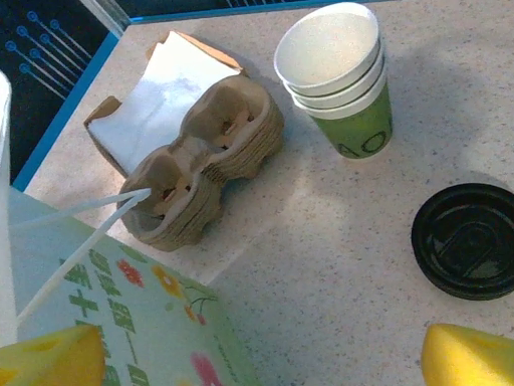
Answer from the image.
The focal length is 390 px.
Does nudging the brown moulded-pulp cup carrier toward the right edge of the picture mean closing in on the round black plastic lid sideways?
yes
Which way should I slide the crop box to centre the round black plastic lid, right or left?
right
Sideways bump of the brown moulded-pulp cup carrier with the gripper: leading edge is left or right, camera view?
left
